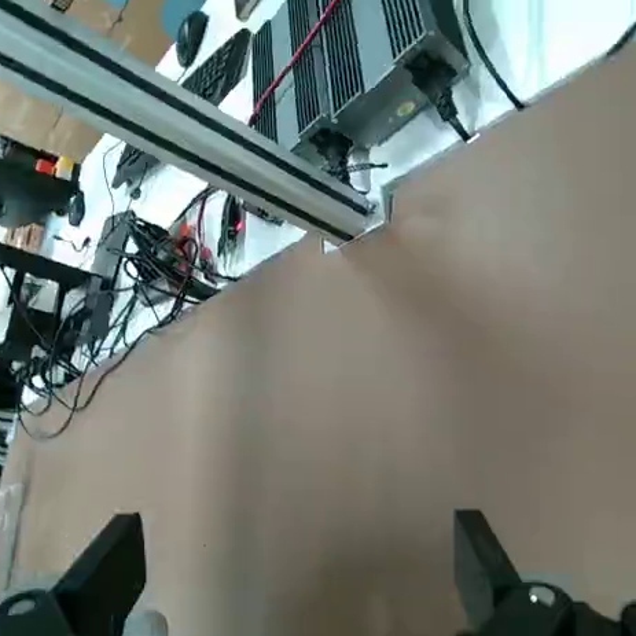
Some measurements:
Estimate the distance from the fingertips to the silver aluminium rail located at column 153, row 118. About 284 millimeters.
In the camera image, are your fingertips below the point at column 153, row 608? No.
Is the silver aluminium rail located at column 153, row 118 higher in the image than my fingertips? Yes.
